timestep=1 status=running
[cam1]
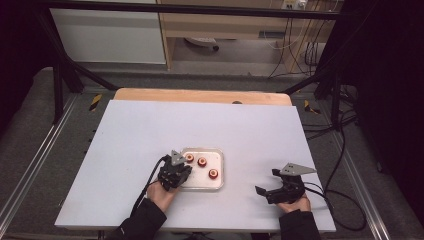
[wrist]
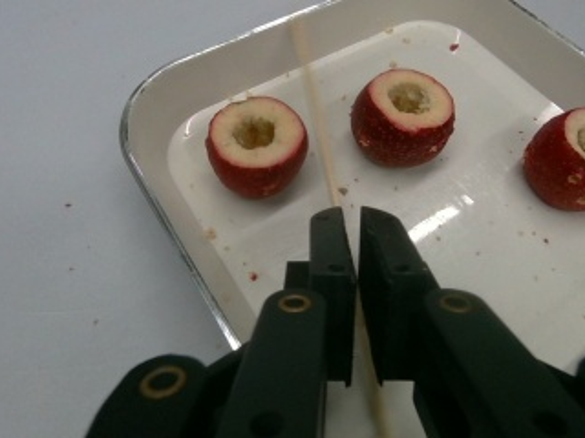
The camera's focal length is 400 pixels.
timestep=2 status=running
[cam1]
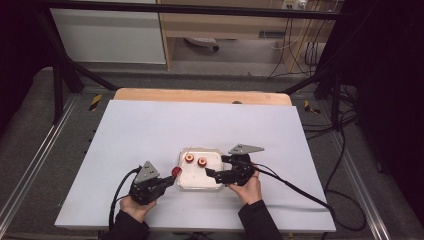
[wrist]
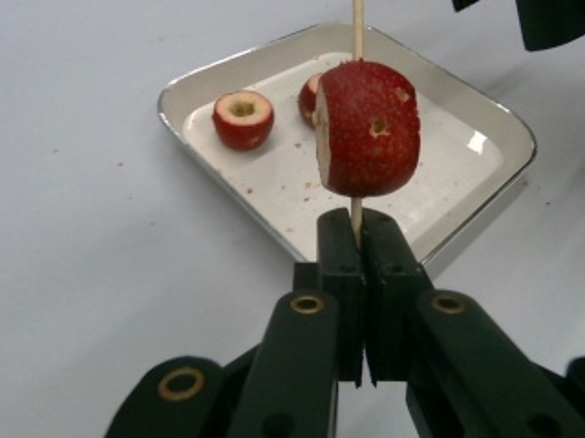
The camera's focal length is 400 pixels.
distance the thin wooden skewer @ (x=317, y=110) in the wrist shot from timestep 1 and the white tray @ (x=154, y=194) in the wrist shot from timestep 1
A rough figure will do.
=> 7 centimeters
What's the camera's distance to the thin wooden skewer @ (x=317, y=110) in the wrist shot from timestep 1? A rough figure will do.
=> 14 centimeters
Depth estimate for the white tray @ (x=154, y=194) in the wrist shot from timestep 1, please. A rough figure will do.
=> 11 centimeters
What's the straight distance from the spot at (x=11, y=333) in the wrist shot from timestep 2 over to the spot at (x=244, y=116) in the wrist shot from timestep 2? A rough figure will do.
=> 13 centimeters
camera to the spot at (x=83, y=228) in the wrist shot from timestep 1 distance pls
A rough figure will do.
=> 12 centimeters
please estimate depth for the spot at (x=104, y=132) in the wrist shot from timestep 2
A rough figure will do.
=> 20 centimeters
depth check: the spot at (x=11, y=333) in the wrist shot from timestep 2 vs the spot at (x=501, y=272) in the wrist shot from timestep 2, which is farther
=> the spot at (x=501, y=272) in the wrist shot from timestep 2
